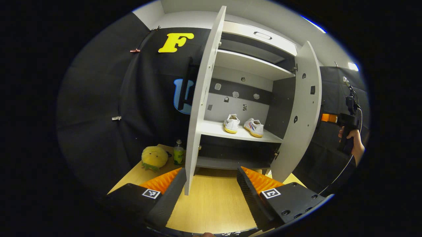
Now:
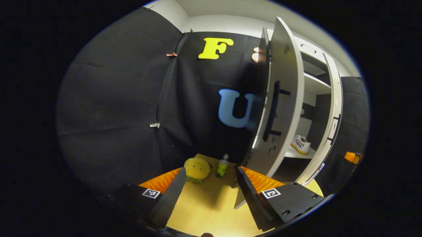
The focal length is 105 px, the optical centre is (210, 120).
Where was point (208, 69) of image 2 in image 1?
[166, 62]
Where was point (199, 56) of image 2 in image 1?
[159, 50]
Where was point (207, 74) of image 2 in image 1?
[164, 66]
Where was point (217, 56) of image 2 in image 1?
[175, 50]
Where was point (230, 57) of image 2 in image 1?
[188, 49]
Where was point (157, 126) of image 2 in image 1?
[119, 119]
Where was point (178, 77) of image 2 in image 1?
[138, 70]
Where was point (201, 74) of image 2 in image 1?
[159, 66]
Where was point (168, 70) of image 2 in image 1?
[130, 65]
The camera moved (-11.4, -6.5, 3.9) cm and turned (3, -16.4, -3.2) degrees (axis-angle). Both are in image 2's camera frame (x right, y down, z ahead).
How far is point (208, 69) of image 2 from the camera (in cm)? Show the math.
Same point in image 1: (166, 62)
Lens distortion: too large to triangulate
Depth: about 75.9 cm
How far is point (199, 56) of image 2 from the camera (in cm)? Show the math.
Same point in image 1: (159, 50)
Lens distortion: too large to triangulate
Depth: about 76.0 cm
